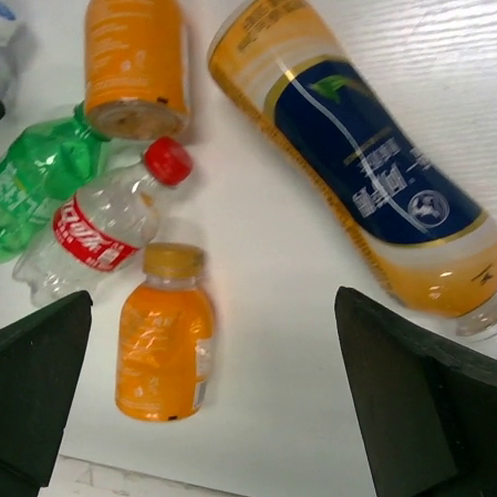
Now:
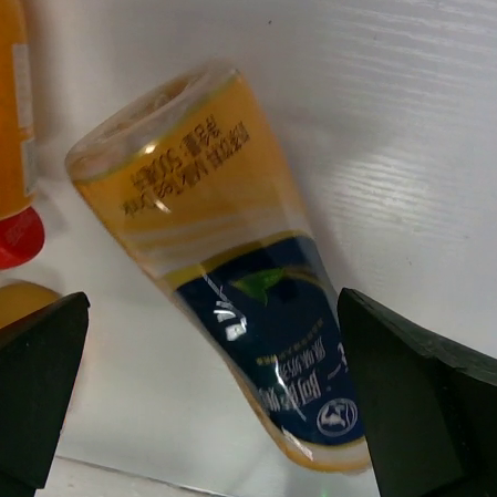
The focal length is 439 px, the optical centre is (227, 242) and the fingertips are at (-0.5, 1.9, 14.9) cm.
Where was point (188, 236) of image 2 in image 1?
[278, 53]
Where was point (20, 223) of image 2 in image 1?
[178, 150]
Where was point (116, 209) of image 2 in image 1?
[235, 52]
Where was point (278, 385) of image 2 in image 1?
[368, 180]
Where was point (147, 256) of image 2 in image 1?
[253, 84]
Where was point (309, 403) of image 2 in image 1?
[398, 193]
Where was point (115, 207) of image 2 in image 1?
[234, 50]
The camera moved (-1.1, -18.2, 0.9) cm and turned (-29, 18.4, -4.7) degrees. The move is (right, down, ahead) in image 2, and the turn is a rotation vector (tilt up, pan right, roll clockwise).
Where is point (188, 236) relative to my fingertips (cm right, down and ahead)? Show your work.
Same point in image 1: (278, 53)
Lens distortion: small
Corrected for the turn = (278, 53) rotated by (29, -18.4, 4.7) degrees = (158, -330)
Shift in y = -330 - 236 = -566 px
Pixels from centre = -330 - 242 = -572 px
Depth = (focal length × move down - pixels from centre × move ahead) / shift = (439 × (-18.2) - (-572) × 0.9) / (-566) = (-7989.8 - (-514.8)) / (-566) = -7475 / (-566) = 13.2 cm
Right of the camera = (x - centre x) × depth / focal length = (188 - 227) × 13.2 / 439 = -1.2 cm
Down from the camera = (y - centre y) × depth / focal length = (236 - 242) × 13.2 / 439 = -0.2 cm
Offset = (right, down, depth) - fingertips = (-1.2, -0.2, 13.2) - (-0.5, 1.9, 14.9) = (-0.7, -2.1, -1.7) cm
Would closing now pinch that exact spot? no
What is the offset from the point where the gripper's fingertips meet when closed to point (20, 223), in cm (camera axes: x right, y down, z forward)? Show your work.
Same point in image 1: (178, 150)
Lens distortion: small
Corrected for the turn = (178, 150) rotated by (29, -18.4, 4.7) degrees = (2, -183)
Shift in y = -183 - 223 = -406 px
Pixels from centre = -183 - 242 = -425 px
Depth = (focal length × move down - pixels from centre × move ahead) / shift = (439 × (-18.2) - (-425) × 0.9) / (-406) = (-7989.8 - (-382.5)) / (-406) = -7607.3 / (-406) = 18.7 cm
Right of the camera = (x - centre x) × depth / focal length = (20 - 227) × 18.7 / 439 = -8.8 cm
Down from the camera = (y - centre y) × depth / focal length = (223 - 242) × 18.7 / 439 = -0.8 cm
Offset = (right, down, depth) - fingertips = (-8.8, -0.8, 18.7) - (-0.5, 1.9, 14.9) = (-8.3, -2.7, 3.8) cm
Would closing now pinch that exact spot? no
